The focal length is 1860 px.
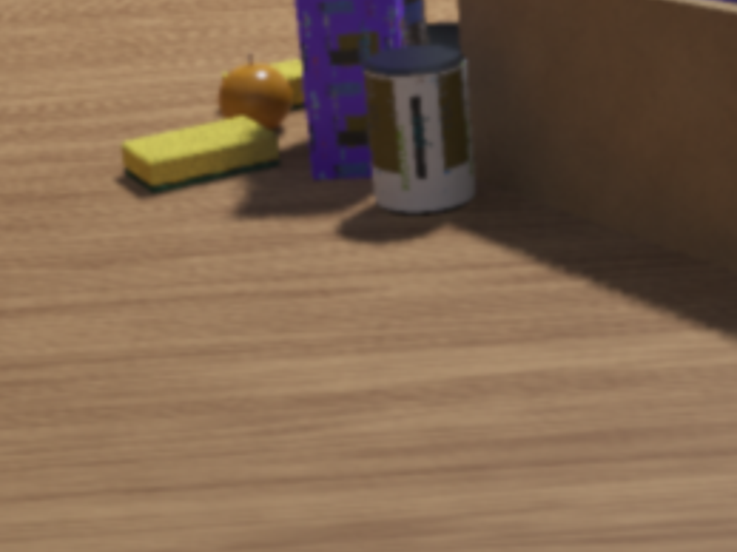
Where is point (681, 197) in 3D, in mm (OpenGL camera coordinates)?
(203, 51, -1201)

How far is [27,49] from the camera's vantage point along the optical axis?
6.457 feet

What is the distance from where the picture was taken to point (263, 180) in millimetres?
1449

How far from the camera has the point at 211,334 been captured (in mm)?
1157

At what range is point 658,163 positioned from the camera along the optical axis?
1211 mm

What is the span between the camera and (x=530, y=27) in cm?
129.1

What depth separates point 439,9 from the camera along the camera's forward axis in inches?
77.67

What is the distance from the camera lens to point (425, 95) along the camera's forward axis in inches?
51.13

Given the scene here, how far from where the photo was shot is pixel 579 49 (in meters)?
1.251

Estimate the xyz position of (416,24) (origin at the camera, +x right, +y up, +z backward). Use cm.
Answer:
(3.9, 20.4, -149.6)

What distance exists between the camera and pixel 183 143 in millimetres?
1469
